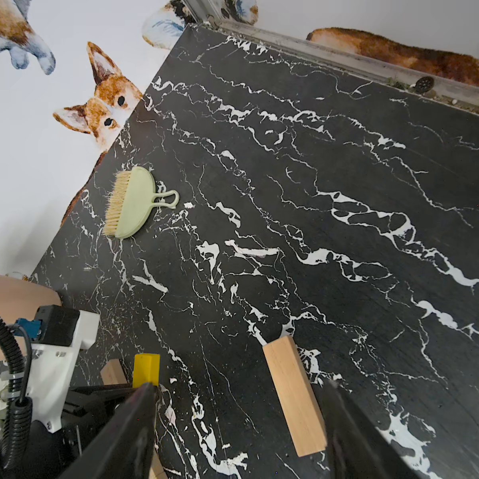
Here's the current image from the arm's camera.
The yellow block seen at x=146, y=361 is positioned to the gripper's left.
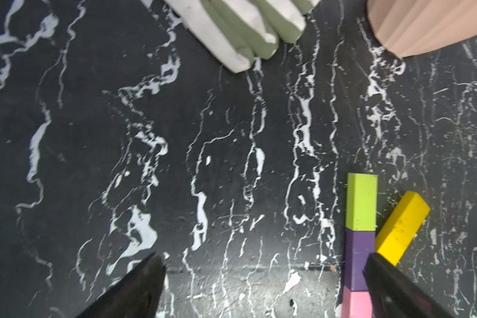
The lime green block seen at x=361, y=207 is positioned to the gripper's right.
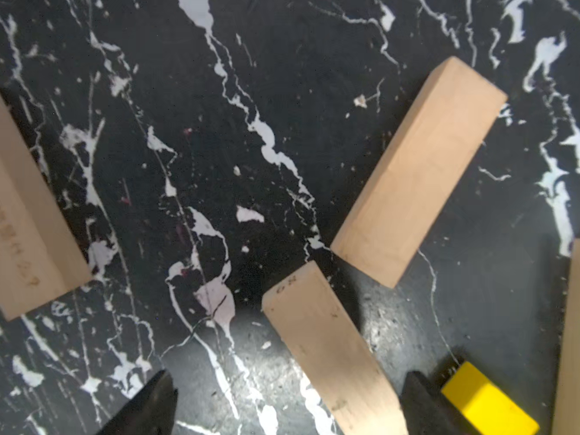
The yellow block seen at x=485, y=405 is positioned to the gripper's right.
